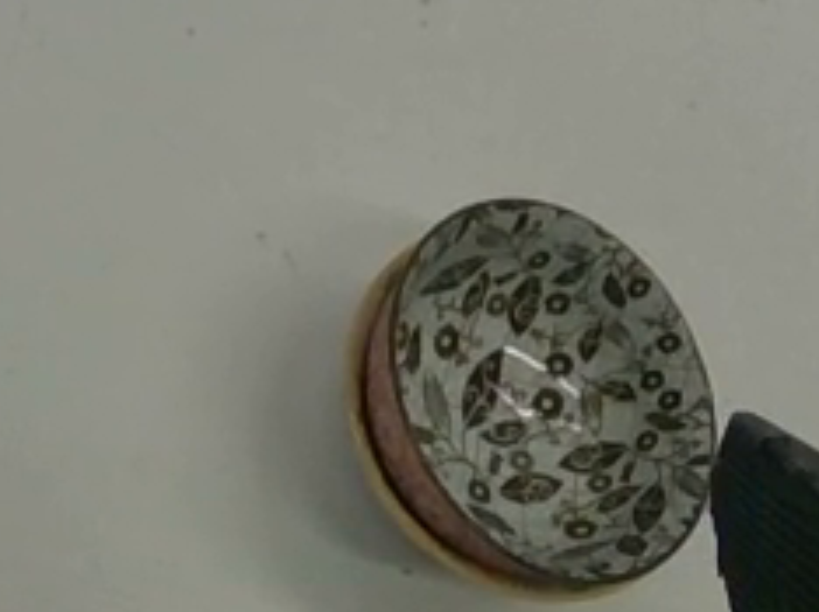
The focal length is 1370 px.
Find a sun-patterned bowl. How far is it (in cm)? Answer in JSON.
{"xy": [533, 417], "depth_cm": 44.6}
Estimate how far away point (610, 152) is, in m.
0.536
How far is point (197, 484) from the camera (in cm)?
41.9
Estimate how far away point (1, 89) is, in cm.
45.4
